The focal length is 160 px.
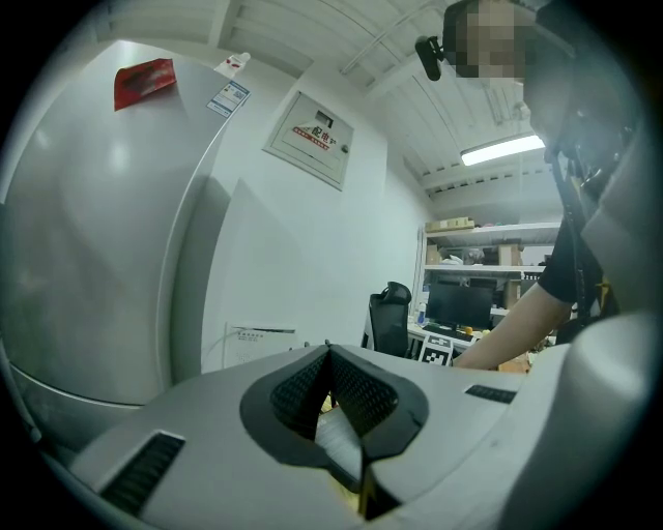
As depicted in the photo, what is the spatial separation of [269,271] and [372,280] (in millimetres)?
648

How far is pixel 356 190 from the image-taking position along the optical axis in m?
0.907

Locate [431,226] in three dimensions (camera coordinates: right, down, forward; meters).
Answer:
(1.228, -0.505, 1.708)

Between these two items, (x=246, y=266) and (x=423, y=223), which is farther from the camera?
(x=423, y=223)

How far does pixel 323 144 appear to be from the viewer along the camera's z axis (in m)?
0.753

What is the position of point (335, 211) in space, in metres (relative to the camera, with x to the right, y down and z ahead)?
(0.019, -0.298, 0.814)

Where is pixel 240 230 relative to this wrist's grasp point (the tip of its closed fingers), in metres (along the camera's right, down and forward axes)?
(-0.363, -0.198, 0.446)

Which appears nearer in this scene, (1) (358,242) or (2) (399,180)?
(1) (358,242)

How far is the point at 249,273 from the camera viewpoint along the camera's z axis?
0.580m

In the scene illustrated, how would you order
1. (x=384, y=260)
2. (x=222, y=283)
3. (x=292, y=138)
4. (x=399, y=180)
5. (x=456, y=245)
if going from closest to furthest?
1. (x=222, y=283)
2. (x=292, y=138)
3. (x=384, y=260)
4. (x=399, y=180)
5. (x=456, y=245)

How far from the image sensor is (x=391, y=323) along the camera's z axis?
42.96 inches

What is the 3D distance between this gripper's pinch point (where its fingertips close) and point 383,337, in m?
1.057

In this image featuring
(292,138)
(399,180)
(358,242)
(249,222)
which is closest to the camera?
(249,222)

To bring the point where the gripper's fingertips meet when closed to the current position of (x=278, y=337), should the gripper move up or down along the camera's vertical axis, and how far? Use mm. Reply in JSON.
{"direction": "down", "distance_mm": 262}

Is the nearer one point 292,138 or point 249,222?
point 249,222

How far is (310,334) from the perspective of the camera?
743mm

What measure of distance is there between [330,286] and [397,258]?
3.431ft

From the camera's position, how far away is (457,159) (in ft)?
4.962

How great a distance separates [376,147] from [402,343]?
1576mm

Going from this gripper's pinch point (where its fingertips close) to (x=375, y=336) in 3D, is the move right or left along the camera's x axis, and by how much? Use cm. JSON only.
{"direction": "right", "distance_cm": 28.0}

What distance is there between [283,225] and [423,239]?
5.971 feet

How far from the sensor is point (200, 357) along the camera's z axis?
18.35 inches

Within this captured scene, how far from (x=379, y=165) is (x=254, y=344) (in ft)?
4.554

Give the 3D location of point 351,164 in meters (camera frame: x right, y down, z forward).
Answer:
(0.126, -0.650, 0.879)

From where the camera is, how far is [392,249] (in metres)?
1.508

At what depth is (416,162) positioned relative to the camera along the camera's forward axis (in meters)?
1.793

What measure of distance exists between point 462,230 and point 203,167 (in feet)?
6.985
